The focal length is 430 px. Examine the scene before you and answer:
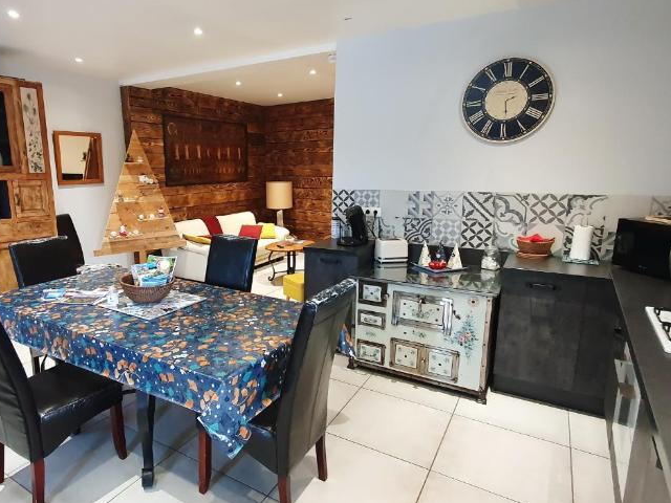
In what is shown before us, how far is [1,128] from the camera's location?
10.8ft

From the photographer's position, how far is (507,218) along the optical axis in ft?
10.3

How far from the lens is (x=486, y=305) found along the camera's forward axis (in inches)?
104

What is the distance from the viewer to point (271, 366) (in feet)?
5.16

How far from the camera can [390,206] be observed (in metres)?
3.41

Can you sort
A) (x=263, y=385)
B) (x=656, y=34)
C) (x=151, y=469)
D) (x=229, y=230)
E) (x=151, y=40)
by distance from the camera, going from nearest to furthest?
(x=263, y=385) < (x=151, y=469) < (x=656, y=34) < (x=151, y=40) < (x=229, y=230)

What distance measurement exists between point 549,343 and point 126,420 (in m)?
2.50

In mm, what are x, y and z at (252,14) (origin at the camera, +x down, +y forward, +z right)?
(-1564, 2774, -561)

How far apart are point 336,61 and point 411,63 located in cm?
66

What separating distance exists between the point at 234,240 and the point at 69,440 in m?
1.43

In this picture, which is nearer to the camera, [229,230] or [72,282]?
[72,282]

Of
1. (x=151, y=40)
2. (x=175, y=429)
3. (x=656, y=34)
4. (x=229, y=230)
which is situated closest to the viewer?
(x=175, y=429)

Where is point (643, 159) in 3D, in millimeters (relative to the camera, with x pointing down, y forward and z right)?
(-543, 2856, 1778)

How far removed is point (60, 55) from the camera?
344 centimetres

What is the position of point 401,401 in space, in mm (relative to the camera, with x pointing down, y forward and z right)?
(923, 2737, 380)

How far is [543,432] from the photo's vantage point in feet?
8.29

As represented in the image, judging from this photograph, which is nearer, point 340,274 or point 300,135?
point 340,274

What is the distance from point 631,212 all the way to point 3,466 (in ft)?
12.0

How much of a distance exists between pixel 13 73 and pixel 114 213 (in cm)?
165

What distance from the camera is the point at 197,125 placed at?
5.65 meters

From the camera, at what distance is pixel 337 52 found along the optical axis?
3420 millimetres

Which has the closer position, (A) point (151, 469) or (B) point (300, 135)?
(A) point (151, 469)

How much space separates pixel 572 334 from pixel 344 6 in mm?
2357
